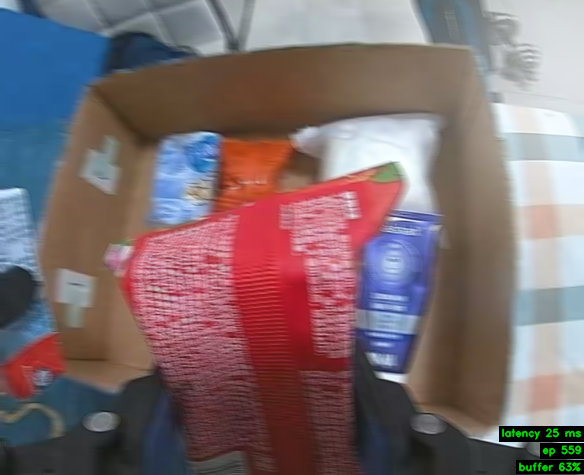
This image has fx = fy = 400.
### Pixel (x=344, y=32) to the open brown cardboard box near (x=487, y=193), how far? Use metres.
0.72 metres

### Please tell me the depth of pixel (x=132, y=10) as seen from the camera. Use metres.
0.80 metres

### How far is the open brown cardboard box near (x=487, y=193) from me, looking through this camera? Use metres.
0.26 metres

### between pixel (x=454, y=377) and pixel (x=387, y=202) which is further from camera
pixel (x=454, y=377)

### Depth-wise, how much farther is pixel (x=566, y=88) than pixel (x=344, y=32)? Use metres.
0.29 metres

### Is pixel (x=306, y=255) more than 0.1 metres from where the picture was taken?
no

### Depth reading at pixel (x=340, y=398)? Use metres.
0.09 metres

